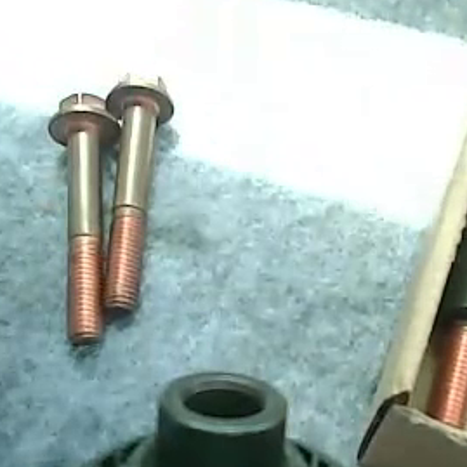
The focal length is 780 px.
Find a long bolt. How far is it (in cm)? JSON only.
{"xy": [139, 101], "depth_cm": 22.8}
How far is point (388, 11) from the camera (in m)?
0.266
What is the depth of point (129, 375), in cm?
20.3
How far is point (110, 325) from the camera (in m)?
0.210
